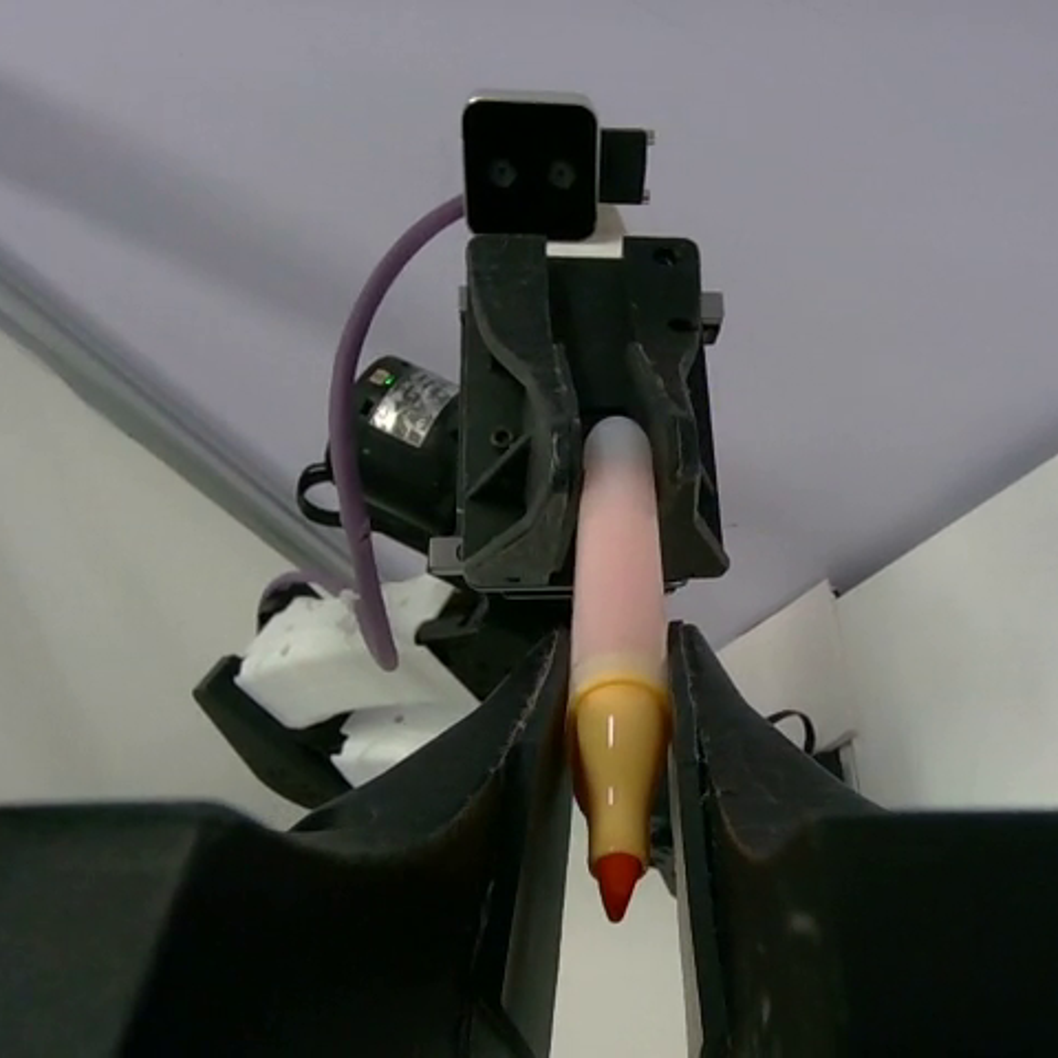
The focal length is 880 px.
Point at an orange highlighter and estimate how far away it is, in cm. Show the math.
Pixel: (618, 710)
Opposite edges: (571, 668), (664, 668)
Size in the image = 664 − 571 = 93 px
Actual size ≈ 1.3 cm
Distance = focal length × actual size ÷ size in the image = 880 × 1.3 ÷ 93 = 12.3 cm
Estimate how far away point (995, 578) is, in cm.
58.6
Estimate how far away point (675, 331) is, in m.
0.233
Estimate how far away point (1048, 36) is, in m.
0.519
